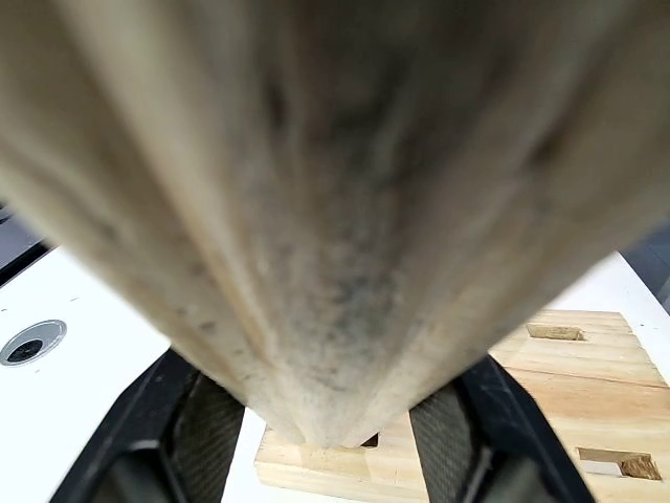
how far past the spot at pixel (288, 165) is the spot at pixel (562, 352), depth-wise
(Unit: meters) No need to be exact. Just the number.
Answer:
0.18
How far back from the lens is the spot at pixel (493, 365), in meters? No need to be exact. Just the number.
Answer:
0.07
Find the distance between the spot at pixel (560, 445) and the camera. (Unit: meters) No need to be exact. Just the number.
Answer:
0.05
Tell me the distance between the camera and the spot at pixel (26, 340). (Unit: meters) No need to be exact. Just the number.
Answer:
0.31
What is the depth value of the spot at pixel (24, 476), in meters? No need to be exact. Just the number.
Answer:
0.21
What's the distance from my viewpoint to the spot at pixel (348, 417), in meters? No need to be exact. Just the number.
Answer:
0.07
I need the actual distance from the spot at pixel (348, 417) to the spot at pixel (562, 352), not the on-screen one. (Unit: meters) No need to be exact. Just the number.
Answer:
0.20
